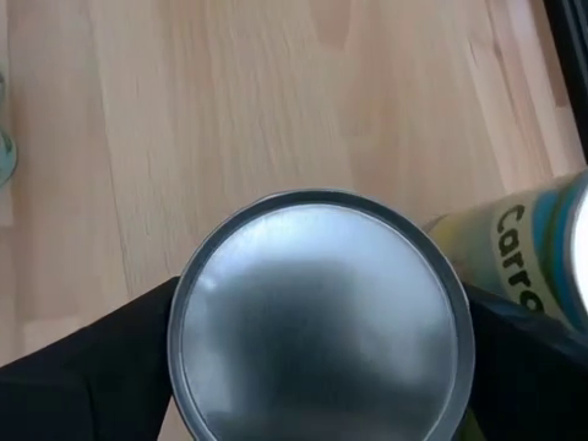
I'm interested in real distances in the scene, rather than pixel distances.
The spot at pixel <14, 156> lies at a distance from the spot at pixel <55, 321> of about fourteen centimetres.
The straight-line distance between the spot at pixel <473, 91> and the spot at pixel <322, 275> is nineteen centimetres.
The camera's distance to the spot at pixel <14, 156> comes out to thirty-two centimetres.
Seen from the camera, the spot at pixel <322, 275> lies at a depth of nine centimetres.
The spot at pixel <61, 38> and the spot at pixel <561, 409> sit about forty-two centimetres from each other.
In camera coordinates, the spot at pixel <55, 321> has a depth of thirty centimetres.
